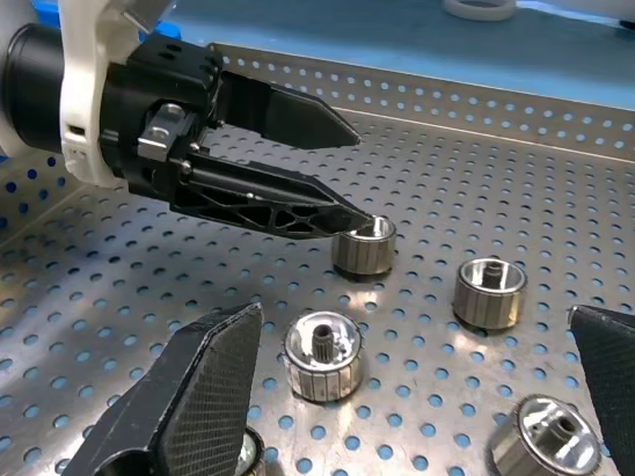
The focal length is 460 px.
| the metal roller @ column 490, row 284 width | 3 cm |
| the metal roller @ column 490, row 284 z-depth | 23 cm |
